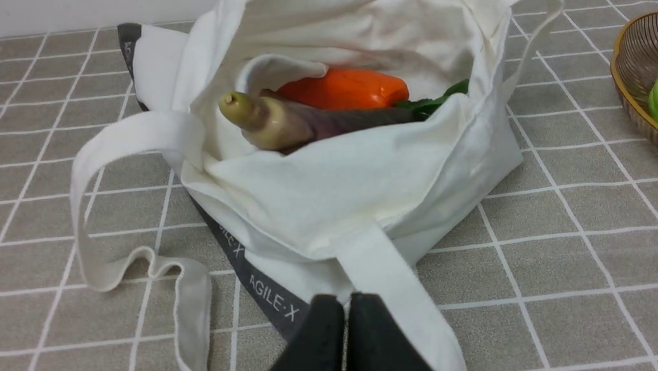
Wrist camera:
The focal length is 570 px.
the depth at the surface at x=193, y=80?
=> 29.4 cm
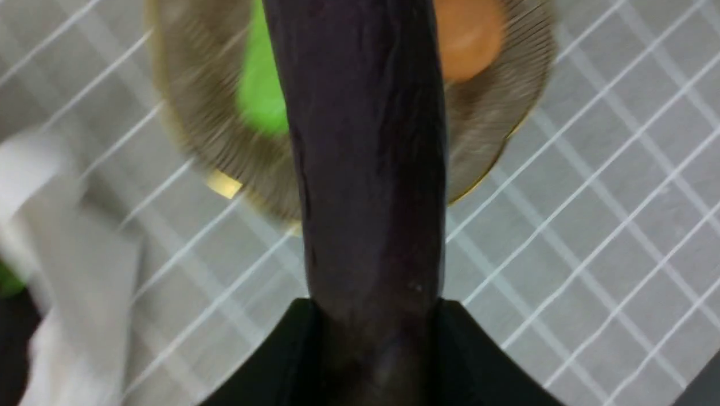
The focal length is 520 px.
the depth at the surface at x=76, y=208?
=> 32.3 cm
